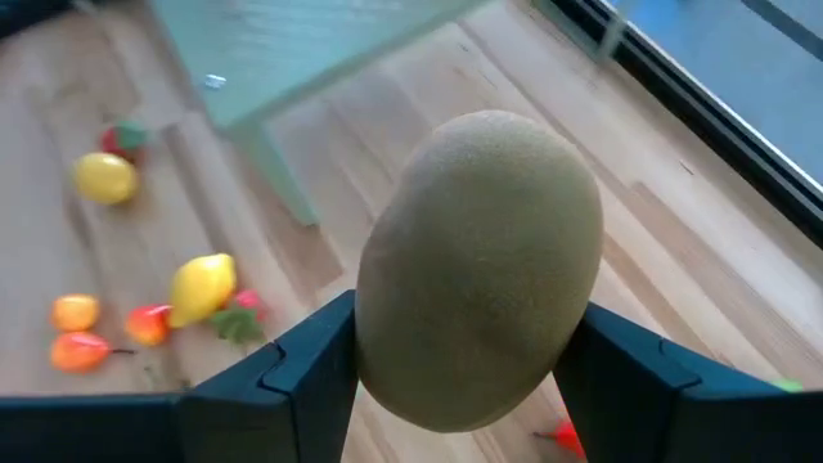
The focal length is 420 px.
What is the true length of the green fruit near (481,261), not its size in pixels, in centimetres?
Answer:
About 6cm, I think.
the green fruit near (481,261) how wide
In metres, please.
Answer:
Something like 0.04m.
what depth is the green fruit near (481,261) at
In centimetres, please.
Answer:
Its depth is about 8cm.
